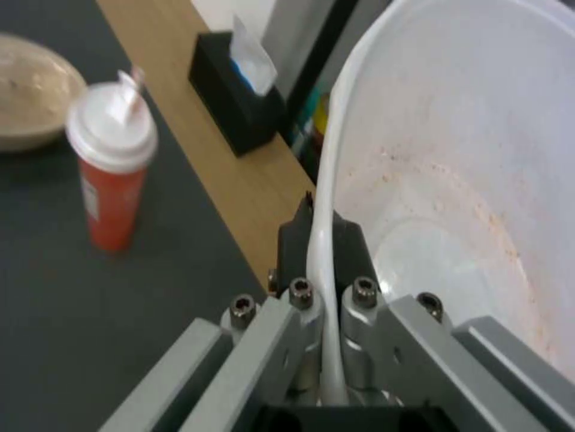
Please give distance of the bowl at (455,180) from point (491,198).
[1] 26 millimeters
[2] 47 millimeters
[3] 84 millimeters
[4] 15 millimeters
-> 1
Let me check the distance from point (403,66) to point (265,39).
[1] 624 millimeters
[2] 334 millimeters
-> 1
Point (60,164) is how far from point (542,312)?
[1] 613 millimeters
[2] 866 millimeters
-> 1
Is the bowl at (455,180) or is point (133,45) the farther one from the camera?
[1] point (133,45)
[2] the bowl at (455,180)
-> 1
depth of point (424,154)
[1] 55 millimeters
[2] 207 millimeters
[3] 107 millimeters
-> 2
For this image, determine the depth of point (491,198).
[1] 207 millimeters
[2] 94 millimeters
-> 1
Can you estimate how far point (424,154) is from point (133,45)?
[1] 398 millimeters
[2] 237 millimeters
[3] 667 millimeters
[4] 1118 millimeters
-> 3
Point (265,39) is further than point (542,312) by how much?
[1] 1703 millimeters
[2] 530 millimeters
[3] 782 millimeters
[4] 1154 millimeters
-> 2
